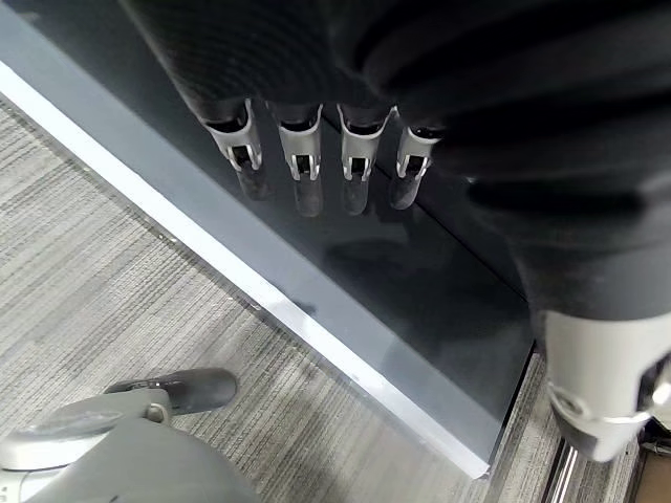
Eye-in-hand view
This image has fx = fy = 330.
camera depth of point (211, 243) (cm) ... 37.8
point (225, 225) depth estimate (cm) ... 39.0
point (192, 468) camera depth (cm) ... 13.7
point (281, 464) camera distance (cm) ... 48.6
